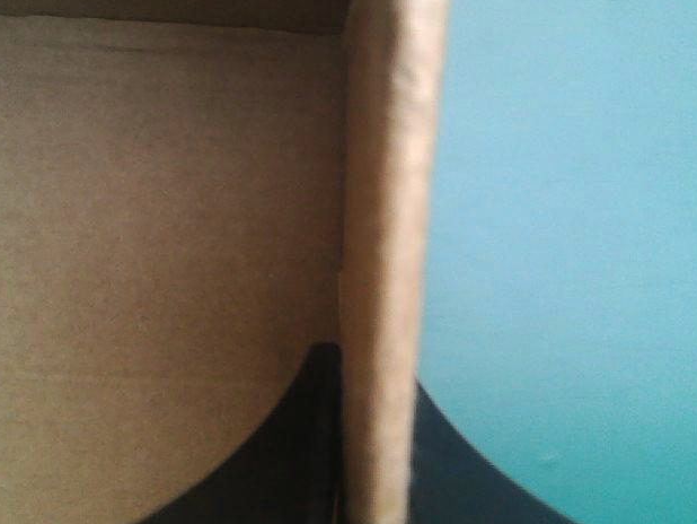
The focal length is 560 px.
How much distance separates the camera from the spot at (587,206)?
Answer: 20.4 cm
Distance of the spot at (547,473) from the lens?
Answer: 21.7 cm
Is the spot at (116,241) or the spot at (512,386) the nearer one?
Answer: The spot at (116,241)
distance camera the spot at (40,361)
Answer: 15.8 cm
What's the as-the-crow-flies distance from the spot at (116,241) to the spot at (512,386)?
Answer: 14.7 cm
